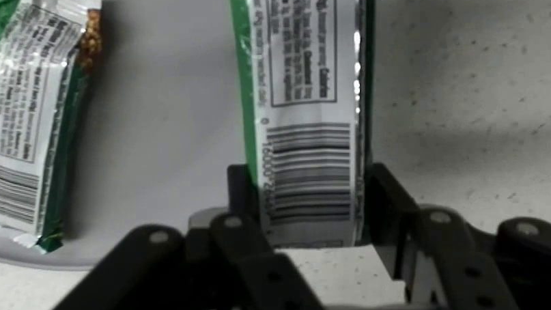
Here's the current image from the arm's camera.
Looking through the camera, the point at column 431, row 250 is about 4 in away.
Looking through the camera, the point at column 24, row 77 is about 8 in away.
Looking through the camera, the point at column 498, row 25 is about 9 in away.
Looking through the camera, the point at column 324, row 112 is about 6 in away.
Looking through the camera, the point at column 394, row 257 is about 6 in away.
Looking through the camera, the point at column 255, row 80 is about 6 in away.
